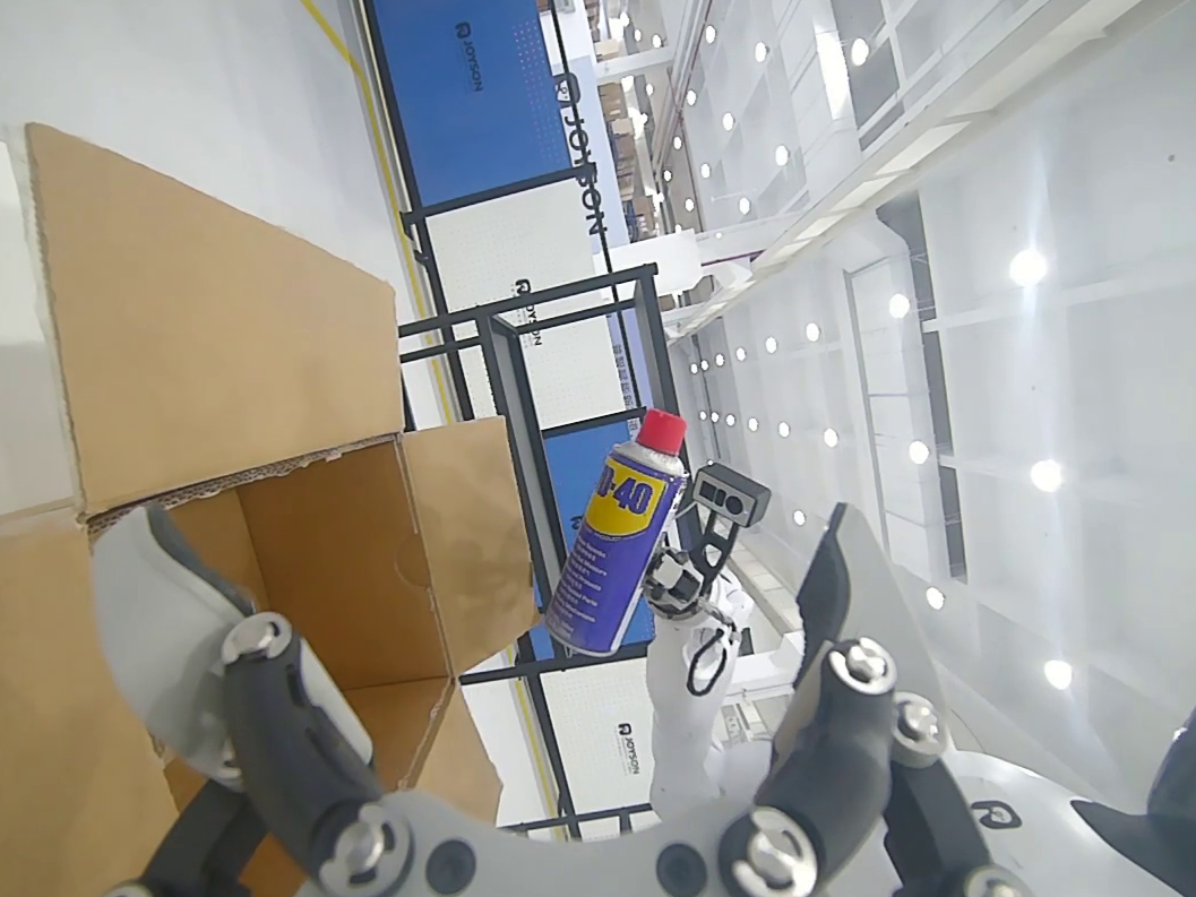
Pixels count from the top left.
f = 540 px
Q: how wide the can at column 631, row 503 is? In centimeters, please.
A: 5.9cm.
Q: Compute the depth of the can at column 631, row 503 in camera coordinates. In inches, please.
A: 15.7in.
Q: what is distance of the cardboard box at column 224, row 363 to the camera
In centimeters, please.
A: 22.2cm.
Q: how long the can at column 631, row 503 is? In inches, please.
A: 7.7in.
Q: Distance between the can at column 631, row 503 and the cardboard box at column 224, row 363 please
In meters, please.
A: 0.267m.
